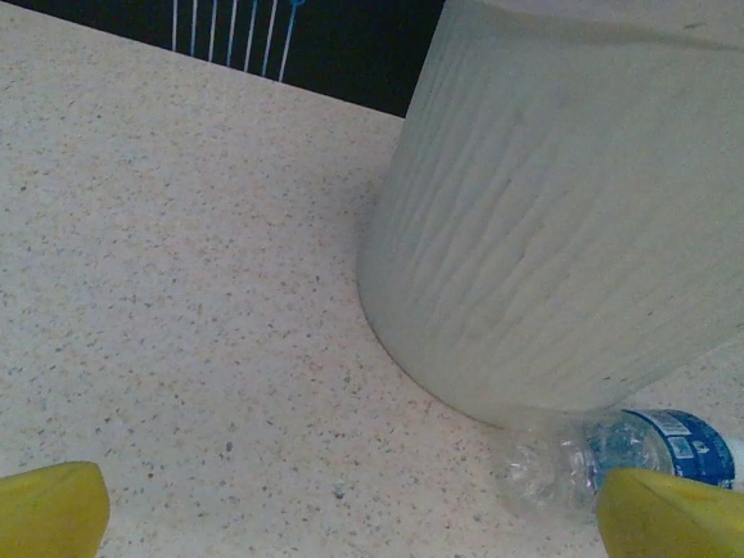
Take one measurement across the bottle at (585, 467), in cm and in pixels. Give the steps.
True size ≈ 13.1 cm
Edge pixels: (500, 487), (723, 437)
Apparent size = √((723 − 500)² + (487 − 437)²) = 229 px
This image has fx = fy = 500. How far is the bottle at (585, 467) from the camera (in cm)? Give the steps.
Depth = focal length × true size / apparent size = 500 × 13.1 / 229 = 28.6 cm
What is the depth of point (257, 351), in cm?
31.1
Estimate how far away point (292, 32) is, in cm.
49.2
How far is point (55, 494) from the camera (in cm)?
7.9
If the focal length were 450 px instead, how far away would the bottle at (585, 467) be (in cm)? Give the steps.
Depth = focal length × true size / apparent size = 450 × 13.1 / 229 = 25.7 cm
